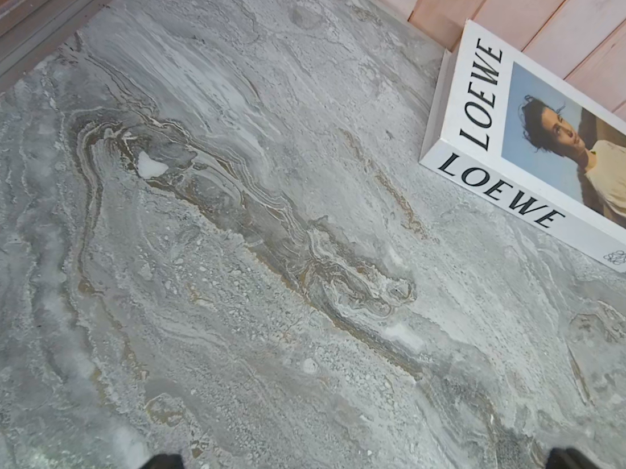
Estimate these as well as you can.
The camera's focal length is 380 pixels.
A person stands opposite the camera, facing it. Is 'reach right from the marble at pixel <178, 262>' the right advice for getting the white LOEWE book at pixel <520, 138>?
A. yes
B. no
B
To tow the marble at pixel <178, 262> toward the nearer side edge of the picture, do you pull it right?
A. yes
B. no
B
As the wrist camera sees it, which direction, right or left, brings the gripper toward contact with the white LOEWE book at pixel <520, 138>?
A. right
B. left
A
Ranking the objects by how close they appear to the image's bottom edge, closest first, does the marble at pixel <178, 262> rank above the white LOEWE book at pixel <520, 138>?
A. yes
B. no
A
